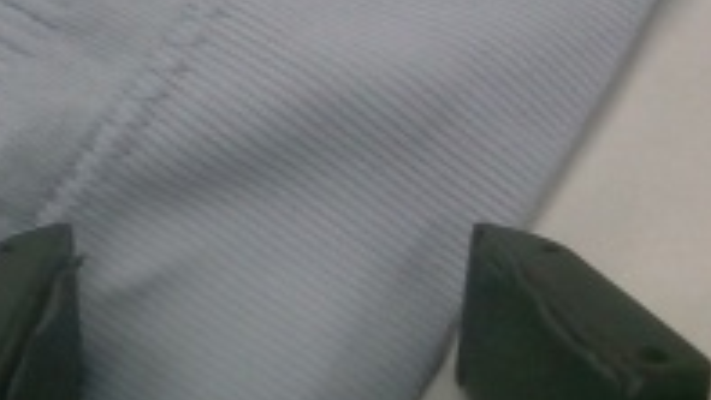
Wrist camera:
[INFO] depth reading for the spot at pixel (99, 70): 10 cm.
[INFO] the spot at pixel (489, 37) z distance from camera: 11 cm.
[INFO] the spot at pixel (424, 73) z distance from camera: 11 cm.
